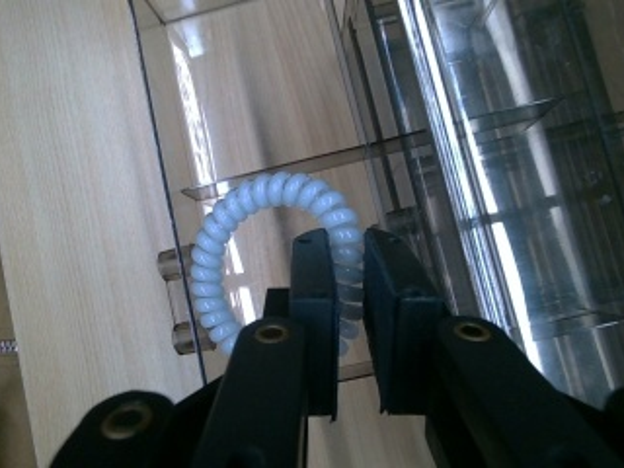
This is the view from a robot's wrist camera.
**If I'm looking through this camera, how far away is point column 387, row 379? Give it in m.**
I'd estimate 0.080 metres.

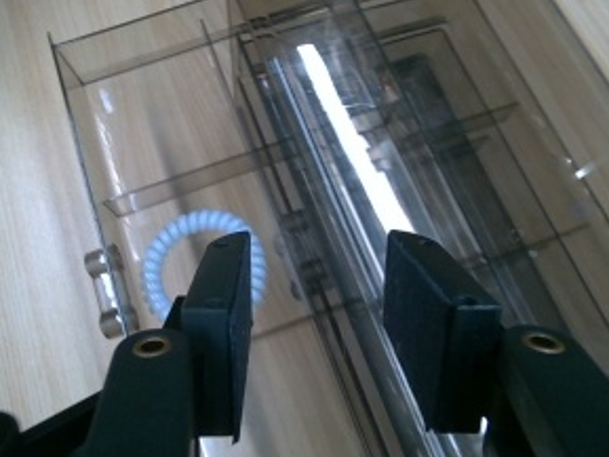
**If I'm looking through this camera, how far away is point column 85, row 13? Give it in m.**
I'd estimate 0.315 metres.

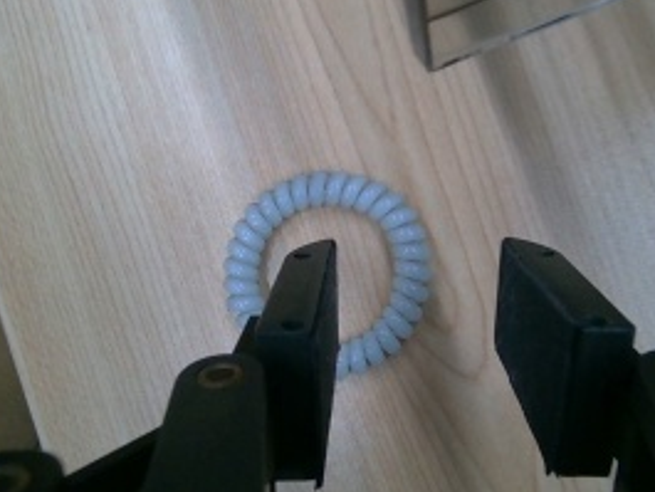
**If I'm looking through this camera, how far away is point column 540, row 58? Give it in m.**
I'd estimate 0.135 metres.

